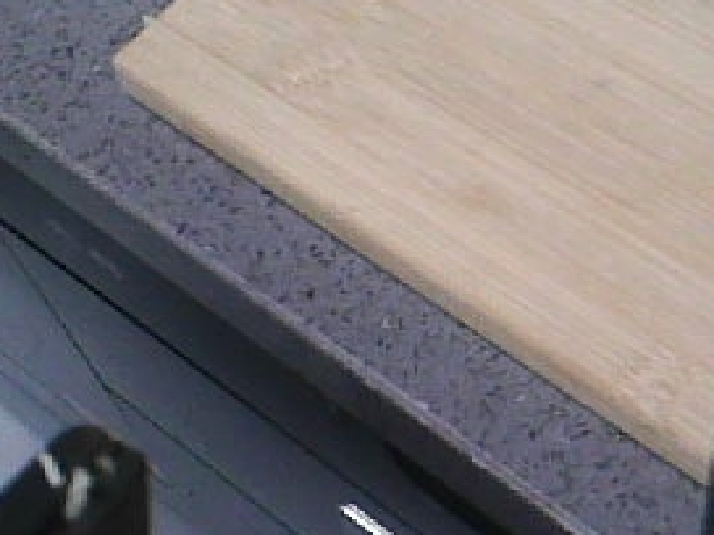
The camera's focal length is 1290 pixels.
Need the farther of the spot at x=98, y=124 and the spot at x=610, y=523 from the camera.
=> The spot at x=98, y=124.
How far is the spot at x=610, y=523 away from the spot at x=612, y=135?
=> 104 millimetres.
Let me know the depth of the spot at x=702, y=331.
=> 321 millimetres.
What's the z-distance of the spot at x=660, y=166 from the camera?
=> 345 millimetres.
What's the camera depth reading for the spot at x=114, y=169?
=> 386 millimetres.
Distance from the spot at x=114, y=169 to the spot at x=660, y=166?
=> 159 millimetres.
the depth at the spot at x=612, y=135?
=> 352 millimetres.
